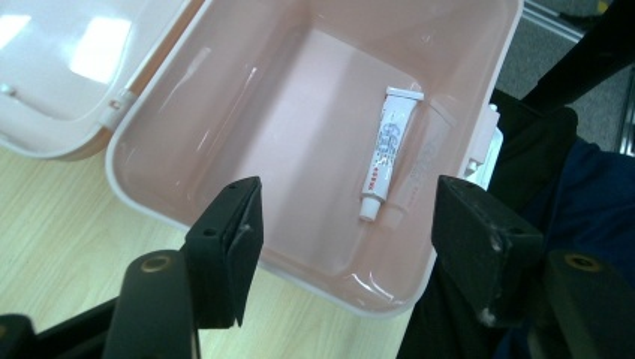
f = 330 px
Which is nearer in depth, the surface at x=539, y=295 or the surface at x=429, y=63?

The surface at x=539, y=295.

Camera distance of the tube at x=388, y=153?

~10.9 in.

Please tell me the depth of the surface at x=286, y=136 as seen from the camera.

~11.3 in.

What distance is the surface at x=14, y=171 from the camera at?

~10.0 in.

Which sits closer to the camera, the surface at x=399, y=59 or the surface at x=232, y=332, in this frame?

The surface at x=232, y=332.

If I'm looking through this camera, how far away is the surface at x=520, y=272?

~2.8 in.

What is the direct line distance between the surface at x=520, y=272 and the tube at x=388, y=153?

~8.4 in.

